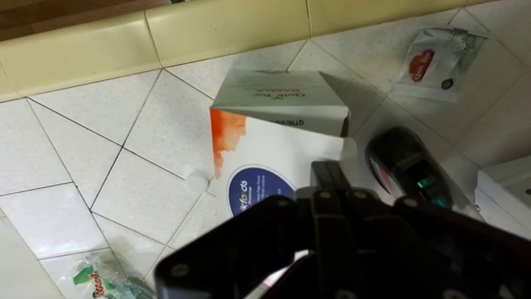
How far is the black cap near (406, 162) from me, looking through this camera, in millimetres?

286 millimetres

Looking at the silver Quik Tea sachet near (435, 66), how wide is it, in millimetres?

64 millimetres

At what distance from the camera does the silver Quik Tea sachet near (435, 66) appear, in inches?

12.4 inches

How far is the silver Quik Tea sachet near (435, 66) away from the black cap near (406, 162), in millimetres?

111 millimetres

